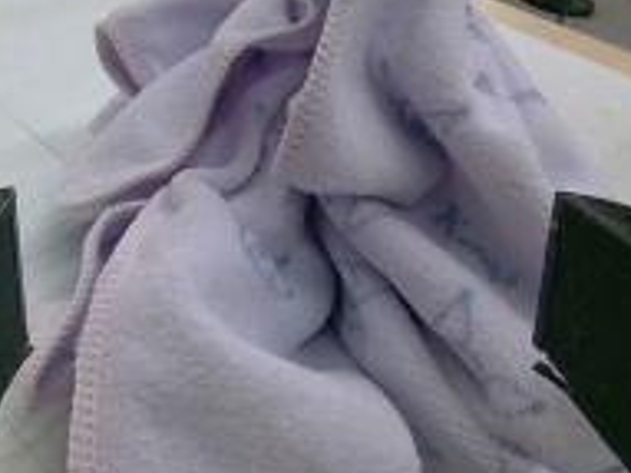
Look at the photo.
[request] In this picture, how far from the camera is the towel seen at (322, 266)?
A. 7 cm B. 12 cm C. 18 cm
[reply] C
[request] Is point (18, 21) in front of point (381, 133), as seen from the camera?
A. Yes B. No
[reply] B
[request] Estimate the camera's range to point (186, 434).
A. 60 cm B. 35 cm C. 12 cm D. 21 cm
[reply] C
[request] Find the distance between point (493, 163) and the camera.
A. 8 cm B. 76 cm C. 17 cm D. 36 cm
[reply] C
[request] Order point (351, 431) and point (295, 262) by distance to the camera: which is closest?
A. point (295, 262) B. point (351, 431)
[reply] B
